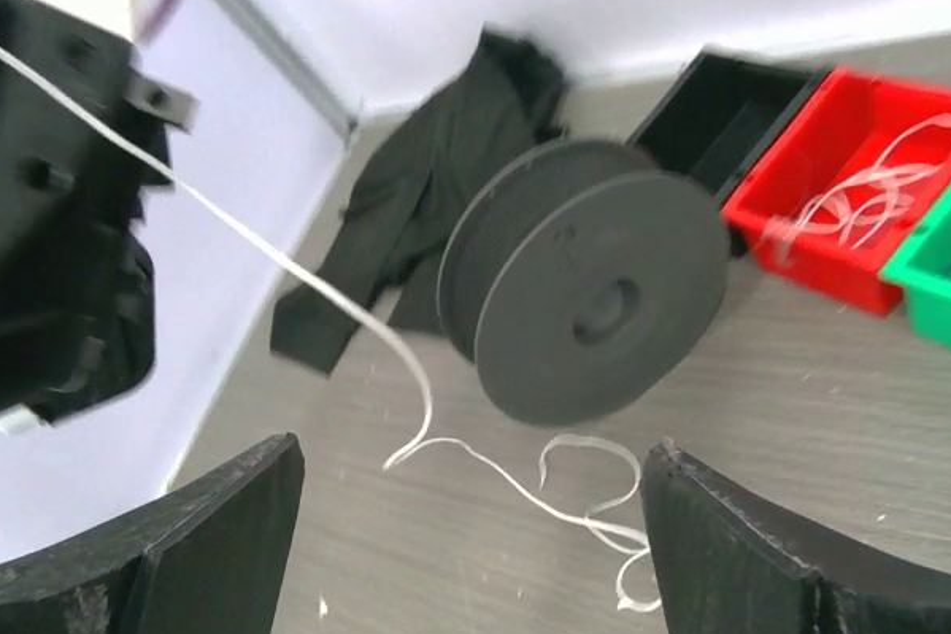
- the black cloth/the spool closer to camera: The spool
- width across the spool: 175 millimetres
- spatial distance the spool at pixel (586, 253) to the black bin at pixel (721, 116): 292 millimetres
